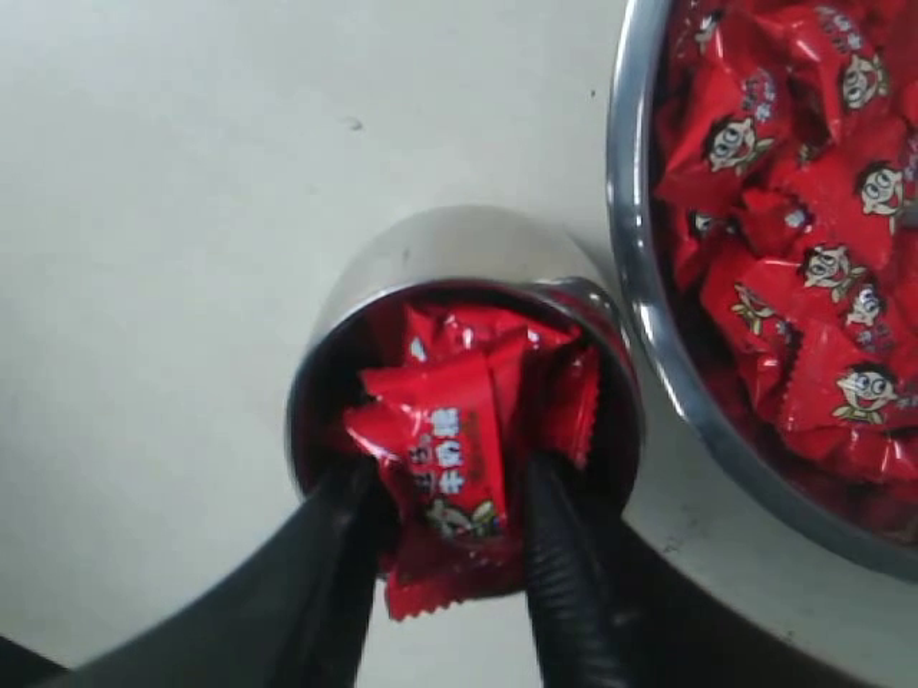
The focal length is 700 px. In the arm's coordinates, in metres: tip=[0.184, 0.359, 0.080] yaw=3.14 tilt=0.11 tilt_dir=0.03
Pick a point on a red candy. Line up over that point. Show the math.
Red candy: at (448, 466)
Spot straight below the gripper: (453, 501)
Offset right in the picture ≈ -0.002 m
Offset up in the picture ≈ 0.007 m
Picture right, in the arm's axes = (cos(yaw), sin(yaw)) = (cos(3.14), sin(3.14)) = (-1.000, 0.002)
Picture up, in the arm's axes = (-sin(yaw), cos(yaw)) = (-0.002, -1.000)
Move = offset right · picture right + offset up · picture up = -0.002 · (-1.000, 0.002) + 0.007 · (-0.002, -1.000) = (0.002, -0.007) m
Target = tip + move = (0.184, 0.359) + (0.002, -0.007) = (0.186, 0.352) m
Length of the move = √(0.002² + (-0.007)²) = 0.007 m
Lined up already (within 0.02 m)? 0.007 < 0.02, so yes
